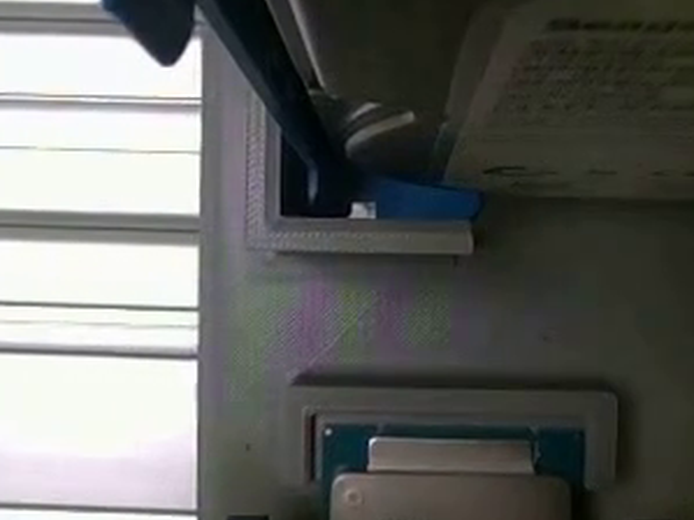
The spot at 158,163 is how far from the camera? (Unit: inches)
7.0in.
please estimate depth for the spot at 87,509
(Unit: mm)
180mm.
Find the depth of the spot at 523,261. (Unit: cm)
16.6cm.
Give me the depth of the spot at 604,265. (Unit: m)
0.166m.
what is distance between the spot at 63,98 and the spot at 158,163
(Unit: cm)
2.3cm.
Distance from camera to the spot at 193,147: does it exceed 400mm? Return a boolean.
False
